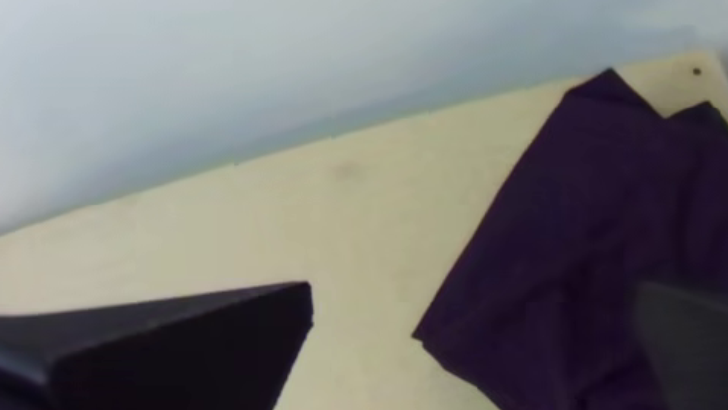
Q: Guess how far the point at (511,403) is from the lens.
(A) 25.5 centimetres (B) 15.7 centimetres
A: A
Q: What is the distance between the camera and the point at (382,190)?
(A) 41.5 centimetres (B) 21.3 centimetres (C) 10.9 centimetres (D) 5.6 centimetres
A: A
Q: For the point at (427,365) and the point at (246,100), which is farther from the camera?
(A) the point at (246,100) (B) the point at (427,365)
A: A
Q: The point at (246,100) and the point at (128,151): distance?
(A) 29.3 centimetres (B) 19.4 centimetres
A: B
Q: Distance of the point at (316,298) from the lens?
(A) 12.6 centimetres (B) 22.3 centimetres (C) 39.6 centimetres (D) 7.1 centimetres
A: C
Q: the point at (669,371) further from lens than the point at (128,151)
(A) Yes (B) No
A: B
